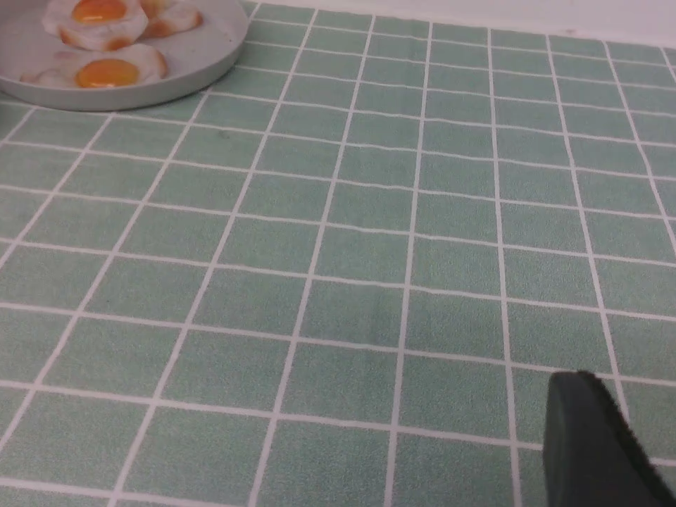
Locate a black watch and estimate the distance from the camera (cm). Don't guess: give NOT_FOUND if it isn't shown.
NOT_FOUND
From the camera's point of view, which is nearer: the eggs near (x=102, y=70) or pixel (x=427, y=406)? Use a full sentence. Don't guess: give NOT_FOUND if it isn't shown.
Of pixel (x=427, y=406) and the eggs near (x=102, y=70), the one nearer the lens is pixel (x=427, y=406).
